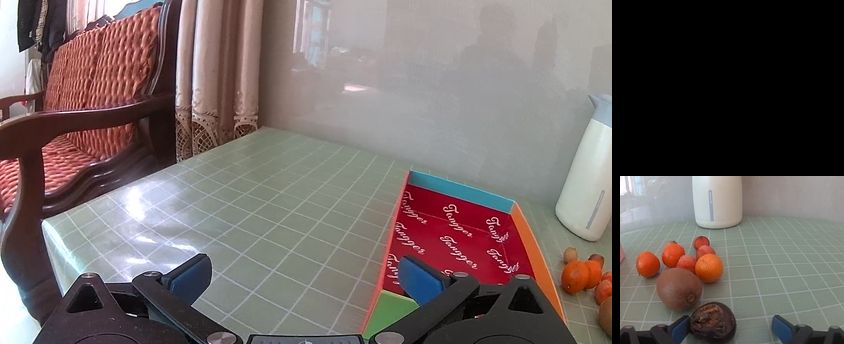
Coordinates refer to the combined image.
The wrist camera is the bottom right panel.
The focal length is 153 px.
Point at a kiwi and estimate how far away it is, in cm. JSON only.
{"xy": [679, 289], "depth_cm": 15.4}
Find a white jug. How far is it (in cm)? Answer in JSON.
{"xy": [717, 188], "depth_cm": 30.2}
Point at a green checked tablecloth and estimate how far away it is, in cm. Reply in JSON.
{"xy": [807, 270], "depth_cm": 23.3}
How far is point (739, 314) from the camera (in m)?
0.17
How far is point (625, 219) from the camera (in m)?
0.43
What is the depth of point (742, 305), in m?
0.18
